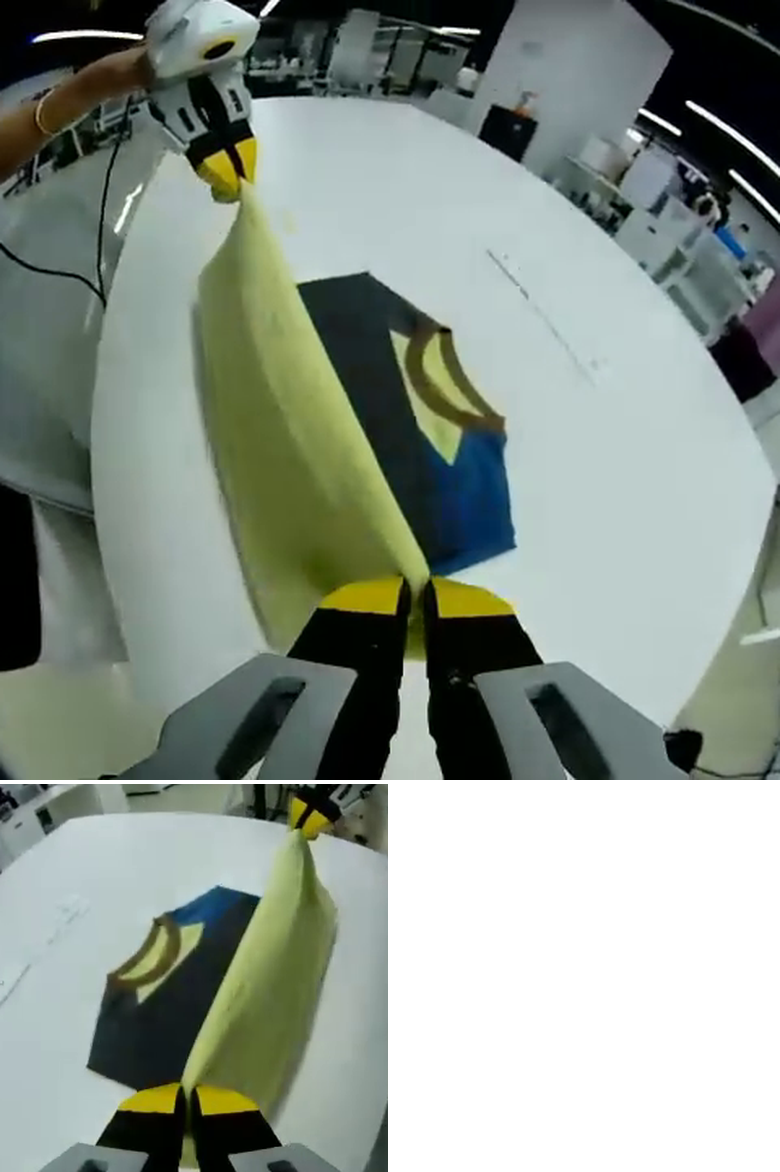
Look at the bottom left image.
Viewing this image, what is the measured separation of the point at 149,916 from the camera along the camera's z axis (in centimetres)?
40.9

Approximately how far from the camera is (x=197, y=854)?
506 millimetres

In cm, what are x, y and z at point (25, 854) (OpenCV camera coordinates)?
(-65.4, -48.6, 75.0)

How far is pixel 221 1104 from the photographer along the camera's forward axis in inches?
3.77

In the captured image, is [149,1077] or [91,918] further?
[91,918]

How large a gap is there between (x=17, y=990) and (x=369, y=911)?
62.7 cm

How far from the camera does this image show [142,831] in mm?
627

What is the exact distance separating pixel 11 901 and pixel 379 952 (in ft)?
2.75

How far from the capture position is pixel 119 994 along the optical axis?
325 millimetres

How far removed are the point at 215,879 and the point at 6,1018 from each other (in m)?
0.44

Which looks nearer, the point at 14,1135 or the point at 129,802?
the point at 14,1135

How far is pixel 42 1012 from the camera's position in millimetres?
333

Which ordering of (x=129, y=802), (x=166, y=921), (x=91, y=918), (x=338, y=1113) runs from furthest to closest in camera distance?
(x=129, y=802)
(x=91, y=918)
(x=166, y=921)
(x=338, y=1113)

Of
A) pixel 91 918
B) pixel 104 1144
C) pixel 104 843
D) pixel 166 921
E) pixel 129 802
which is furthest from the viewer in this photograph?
pixel 129 802

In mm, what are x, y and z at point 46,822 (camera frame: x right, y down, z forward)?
(-2250, -2390, 2890)

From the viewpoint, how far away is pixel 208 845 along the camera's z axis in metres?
0.52

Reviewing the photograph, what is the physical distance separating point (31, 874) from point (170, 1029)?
0.68m

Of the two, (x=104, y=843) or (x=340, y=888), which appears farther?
(x=104, y=843)

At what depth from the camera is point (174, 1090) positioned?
4.30 inches

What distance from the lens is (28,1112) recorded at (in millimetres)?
247

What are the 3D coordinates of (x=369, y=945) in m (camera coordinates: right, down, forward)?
(0.268, -0.049, 0.320)

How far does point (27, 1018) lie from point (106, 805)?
3097mm

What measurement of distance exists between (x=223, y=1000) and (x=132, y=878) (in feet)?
1.42
